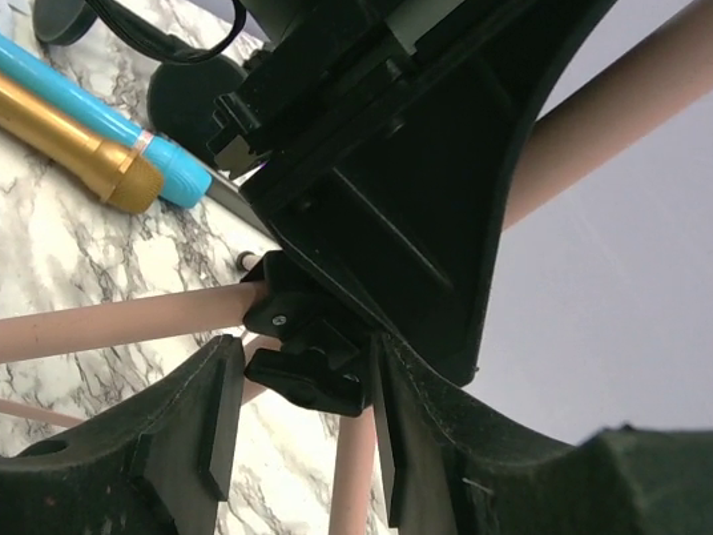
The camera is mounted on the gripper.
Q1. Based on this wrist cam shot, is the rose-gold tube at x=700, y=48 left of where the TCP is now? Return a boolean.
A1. false

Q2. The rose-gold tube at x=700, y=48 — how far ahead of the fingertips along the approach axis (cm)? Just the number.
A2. 2.7

